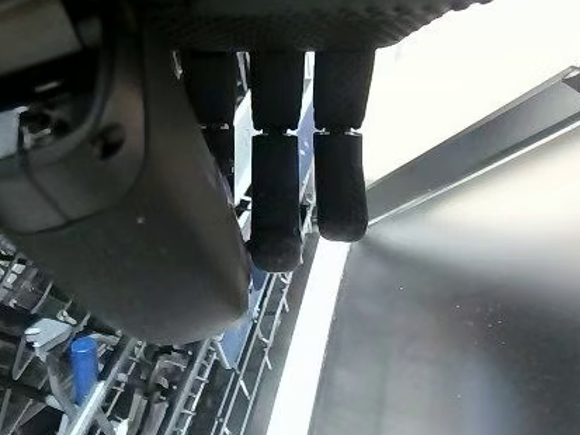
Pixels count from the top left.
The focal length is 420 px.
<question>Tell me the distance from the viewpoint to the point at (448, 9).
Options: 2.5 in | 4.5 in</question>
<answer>2.5 in</answer>
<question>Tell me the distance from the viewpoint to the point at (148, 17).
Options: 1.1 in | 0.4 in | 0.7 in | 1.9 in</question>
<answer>1.9 in</answer>
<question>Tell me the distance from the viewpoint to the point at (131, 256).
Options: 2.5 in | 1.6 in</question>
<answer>2.5 in</answer>
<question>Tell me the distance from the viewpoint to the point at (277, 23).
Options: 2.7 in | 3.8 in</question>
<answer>2.7 in</answer>
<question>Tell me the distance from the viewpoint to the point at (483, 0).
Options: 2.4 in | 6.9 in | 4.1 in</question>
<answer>2.4 in</answer>
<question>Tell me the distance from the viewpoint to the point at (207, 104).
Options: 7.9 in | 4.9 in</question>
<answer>4.9 in</answer>
